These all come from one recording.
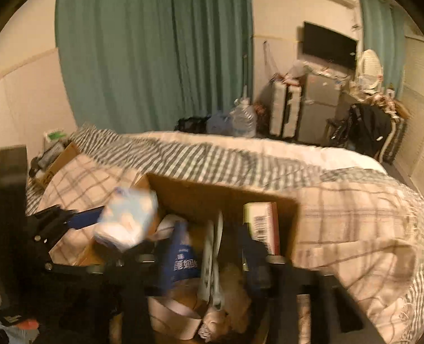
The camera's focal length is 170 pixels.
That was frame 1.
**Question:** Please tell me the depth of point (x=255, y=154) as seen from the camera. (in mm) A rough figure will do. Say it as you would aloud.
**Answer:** Four hundred thirty-two millimetres

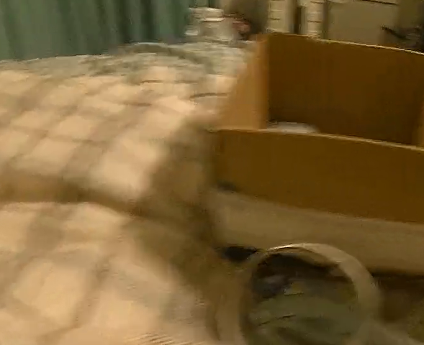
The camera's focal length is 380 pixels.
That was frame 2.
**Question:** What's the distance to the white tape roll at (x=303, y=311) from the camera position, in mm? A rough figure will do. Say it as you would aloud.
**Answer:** Two hundred twenty-five millimetres

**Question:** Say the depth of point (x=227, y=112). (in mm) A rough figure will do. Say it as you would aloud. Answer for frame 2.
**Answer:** Two hundred sixteen millimetres

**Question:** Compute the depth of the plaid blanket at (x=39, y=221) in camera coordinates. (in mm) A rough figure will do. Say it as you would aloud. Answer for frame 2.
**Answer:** Two hundred thirty-seven millimetres

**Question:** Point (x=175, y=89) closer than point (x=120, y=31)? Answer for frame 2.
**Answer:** Yep

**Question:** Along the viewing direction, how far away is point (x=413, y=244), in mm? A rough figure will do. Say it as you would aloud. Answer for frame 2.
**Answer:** Two hundred two millimetres

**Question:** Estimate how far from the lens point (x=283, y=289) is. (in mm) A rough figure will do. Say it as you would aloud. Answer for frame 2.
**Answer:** Two hundred forty-six millimetres

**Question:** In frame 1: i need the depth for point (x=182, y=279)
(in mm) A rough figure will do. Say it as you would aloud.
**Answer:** One hundred eighty millimetres

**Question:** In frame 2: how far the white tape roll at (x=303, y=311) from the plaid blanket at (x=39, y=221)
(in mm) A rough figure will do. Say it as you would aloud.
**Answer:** One hundred eighty-four millimetres

